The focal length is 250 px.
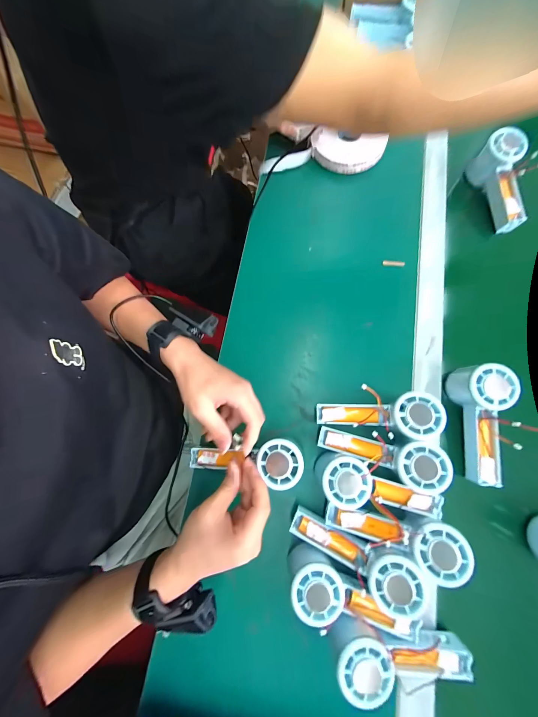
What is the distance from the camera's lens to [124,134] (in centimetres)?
35.6

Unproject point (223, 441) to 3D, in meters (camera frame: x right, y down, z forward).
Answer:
(-0.052, 0.095, 0.287)

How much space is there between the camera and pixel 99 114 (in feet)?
1.076

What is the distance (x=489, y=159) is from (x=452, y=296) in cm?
29.2

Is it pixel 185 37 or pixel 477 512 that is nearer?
pixel 185 37

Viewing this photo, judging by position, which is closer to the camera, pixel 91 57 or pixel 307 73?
pixel 307 73

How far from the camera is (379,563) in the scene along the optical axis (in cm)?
27.5

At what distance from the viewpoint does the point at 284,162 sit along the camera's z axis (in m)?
0.467

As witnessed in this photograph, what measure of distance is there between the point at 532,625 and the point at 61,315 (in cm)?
155.1

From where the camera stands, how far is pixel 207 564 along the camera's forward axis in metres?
0.239

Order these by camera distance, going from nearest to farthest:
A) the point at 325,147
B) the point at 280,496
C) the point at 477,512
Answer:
the point at 280,496
the point at 325,147
the point at 477,512

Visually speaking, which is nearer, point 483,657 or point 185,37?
point 185,37

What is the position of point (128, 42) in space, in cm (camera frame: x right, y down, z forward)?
(-13.5, -30.4, 24.1)

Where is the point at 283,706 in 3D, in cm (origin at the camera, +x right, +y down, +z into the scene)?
(1.7, 41.9, 30.2)

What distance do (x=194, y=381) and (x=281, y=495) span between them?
20.5cm

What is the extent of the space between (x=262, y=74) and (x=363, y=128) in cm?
12.0

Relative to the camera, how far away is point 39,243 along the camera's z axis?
7.92 inches

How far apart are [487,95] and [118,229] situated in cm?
54.2

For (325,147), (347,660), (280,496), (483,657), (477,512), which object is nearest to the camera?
(347,660)

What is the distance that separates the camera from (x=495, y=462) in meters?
0.313

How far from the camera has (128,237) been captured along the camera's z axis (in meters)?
0.484

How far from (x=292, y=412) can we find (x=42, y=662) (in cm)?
37.1

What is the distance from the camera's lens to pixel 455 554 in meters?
0.265
